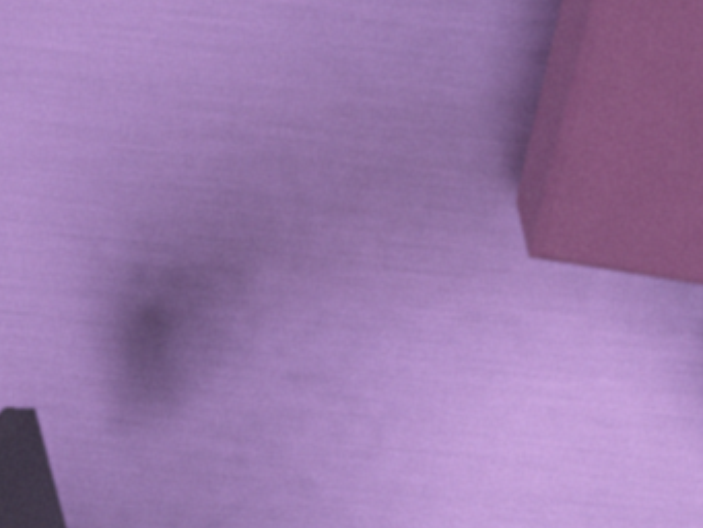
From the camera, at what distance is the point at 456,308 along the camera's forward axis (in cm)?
10.1

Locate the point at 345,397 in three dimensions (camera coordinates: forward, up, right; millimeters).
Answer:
(109, -20, -1)

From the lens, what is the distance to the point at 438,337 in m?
0.103

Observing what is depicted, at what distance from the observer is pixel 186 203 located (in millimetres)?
99

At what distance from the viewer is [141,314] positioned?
10.7 centimetres

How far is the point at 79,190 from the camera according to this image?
0.100 meters

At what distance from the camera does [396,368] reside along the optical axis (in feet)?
0.348

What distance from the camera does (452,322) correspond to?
10.2 cm

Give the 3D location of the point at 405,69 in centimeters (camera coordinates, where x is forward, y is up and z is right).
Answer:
(8.9, 2.3, 0.6)

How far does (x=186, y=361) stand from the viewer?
0.360 feet

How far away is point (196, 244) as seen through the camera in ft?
0.333

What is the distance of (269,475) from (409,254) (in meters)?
0.044

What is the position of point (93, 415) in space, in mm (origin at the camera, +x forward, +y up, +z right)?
(116, -23, -39)
